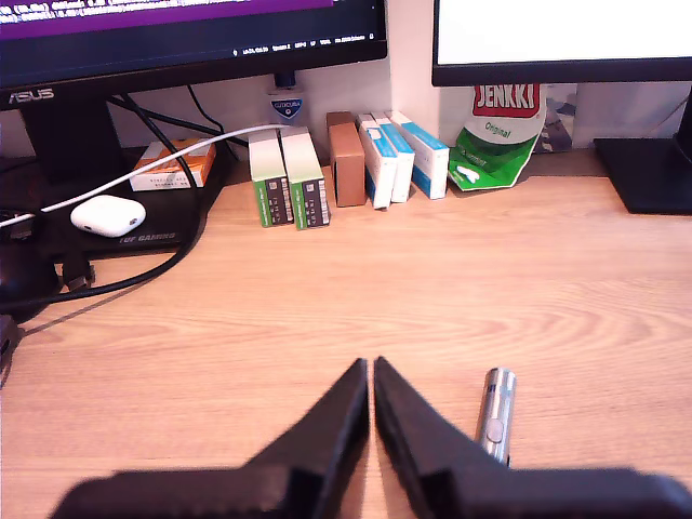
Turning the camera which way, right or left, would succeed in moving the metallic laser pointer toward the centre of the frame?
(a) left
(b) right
(b) right
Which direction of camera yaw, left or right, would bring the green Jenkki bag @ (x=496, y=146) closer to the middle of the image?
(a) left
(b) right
(b) right
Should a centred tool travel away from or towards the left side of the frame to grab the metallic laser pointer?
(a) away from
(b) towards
(a) away from
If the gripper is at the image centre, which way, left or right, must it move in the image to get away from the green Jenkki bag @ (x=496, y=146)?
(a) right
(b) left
(b) left
